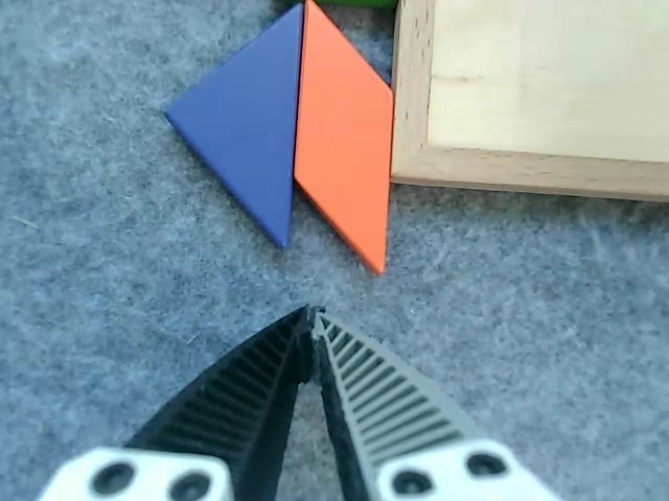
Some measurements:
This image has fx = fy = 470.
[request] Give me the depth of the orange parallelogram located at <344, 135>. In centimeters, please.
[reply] About 12.2 cm
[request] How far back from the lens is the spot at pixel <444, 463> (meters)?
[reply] About 0.071 m
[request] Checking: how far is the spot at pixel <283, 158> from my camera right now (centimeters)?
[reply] About 12.0 cm
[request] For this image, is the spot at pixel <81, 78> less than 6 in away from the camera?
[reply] Yes
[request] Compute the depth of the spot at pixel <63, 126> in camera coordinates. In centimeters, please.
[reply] About 12.6 cm
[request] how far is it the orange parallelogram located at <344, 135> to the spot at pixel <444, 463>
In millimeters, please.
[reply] About 82 mm
